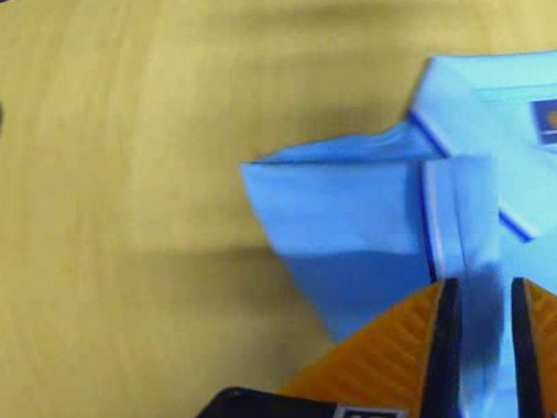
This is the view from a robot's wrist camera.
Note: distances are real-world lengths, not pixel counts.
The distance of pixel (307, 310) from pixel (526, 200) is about 131 millimeters.
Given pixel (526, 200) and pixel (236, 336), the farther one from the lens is pixel (236, 336).
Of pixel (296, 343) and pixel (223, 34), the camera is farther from pixel (223, 34).
